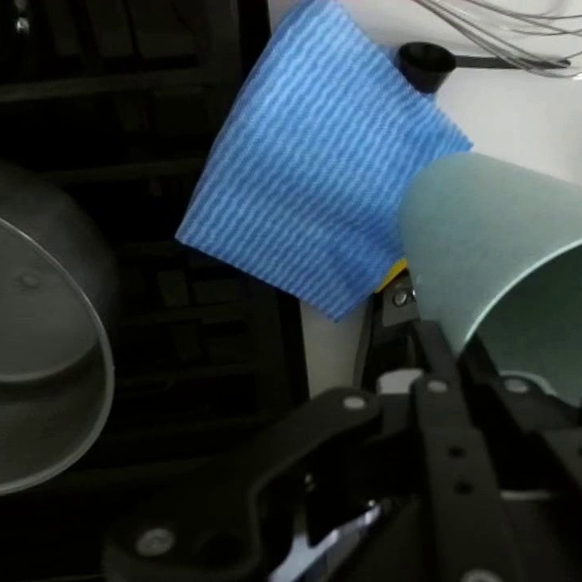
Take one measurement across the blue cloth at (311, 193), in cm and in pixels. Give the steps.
Physical size ≈ 15.8 cm
Edges: (262, 279), (390, 60)
Apparent size = √((390 - 262)² + (279 - 60)²) = 254 px
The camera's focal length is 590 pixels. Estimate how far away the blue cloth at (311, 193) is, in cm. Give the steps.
Distance = focal length × physical size / apparent size = 590 × 15.8 / 254 = 36.7 cm
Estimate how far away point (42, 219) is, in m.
0.288
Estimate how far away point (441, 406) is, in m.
0.119
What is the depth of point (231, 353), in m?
0.436
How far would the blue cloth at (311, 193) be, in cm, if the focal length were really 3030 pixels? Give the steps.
Distance = focal length × physical size / apparent size = 3030 × 15.8 / 254 = 188.5 cm
